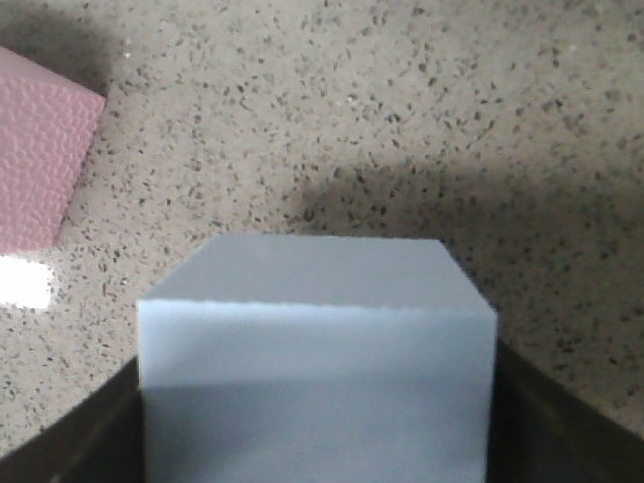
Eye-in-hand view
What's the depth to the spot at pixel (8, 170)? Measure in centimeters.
17.2 cm
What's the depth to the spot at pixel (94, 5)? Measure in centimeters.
19.8 cm
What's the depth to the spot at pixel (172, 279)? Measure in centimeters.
10.2 cm
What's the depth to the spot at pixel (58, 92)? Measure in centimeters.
17.6 cm
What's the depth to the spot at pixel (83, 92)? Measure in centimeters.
18.8 cm
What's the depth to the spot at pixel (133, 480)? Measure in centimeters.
9.0 cm
